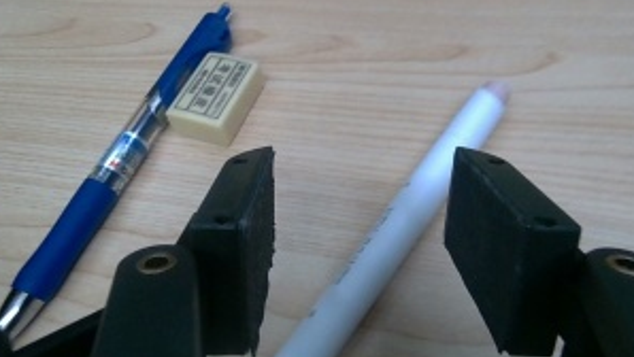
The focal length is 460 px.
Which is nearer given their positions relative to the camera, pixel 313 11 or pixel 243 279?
pixel 243 279

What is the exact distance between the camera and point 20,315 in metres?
0.130

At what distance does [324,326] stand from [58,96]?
14.5 centimetres

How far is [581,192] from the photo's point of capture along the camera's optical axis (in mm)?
144

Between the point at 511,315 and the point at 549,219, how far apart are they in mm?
17

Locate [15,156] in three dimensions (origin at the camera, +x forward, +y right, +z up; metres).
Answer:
(0.171, -0.113, 0.008)

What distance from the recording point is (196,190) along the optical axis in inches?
6.13

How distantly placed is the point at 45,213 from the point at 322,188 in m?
0.094

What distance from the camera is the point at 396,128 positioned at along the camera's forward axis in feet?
0.534

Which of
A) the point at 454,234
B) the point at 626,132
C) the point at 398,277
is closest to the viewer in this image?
the point at 454,234

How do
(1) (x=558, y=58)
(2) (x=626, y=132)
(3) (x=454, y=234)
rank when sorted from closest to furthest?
(3) (x=454, y=234) → (2) (x=626, y=132) → (1) (x=558, y=58)

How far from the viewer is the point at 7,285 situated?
0.143m

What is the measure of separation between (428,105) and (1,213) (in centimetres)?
15.4

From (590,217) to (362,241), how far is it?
70mm

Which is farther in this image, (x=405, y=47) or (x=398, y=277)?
(x=405, y=47)

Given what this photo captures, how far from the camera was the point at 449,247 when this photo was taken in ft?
0.375

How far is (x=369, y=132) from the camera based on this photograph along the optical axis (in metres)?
0.163

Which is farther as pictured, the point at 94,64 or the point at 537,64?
the point at 94,64

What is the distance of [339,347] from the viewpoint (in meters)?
0.119

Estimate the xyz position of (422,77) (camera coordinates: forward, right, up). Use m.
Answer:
(0.175, 0.040, 0.039)

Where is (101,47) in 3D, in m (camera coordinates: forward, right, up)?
(0.200, -0.095, 0.057)

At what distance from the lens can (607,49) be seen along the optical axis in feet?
0.572

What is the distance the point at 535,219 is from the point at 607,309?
0.017m
